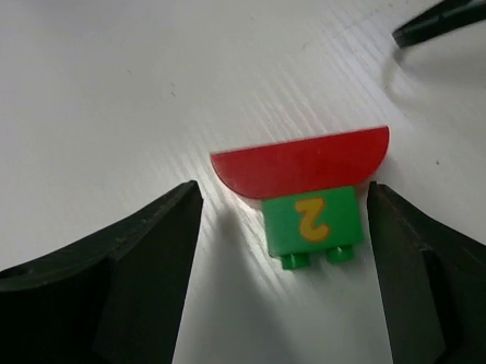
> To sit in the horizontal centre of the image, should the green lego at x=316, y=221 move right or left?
left
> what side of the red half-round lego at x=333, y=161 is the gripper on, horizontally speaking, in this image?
left
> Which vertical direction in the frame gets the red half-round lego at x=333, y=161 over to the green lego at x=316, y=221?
down
